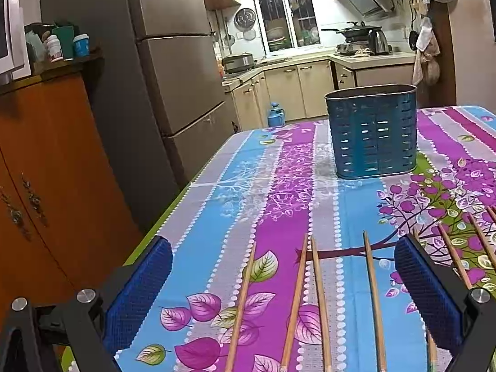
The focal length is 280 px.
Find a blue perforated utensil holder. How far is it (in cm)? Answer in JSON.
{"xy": [373, 132], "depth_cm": 43.5}
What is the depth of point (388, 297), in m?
0.241
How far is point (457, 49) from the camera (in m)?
1.310
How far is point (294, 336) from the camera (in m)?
0.224
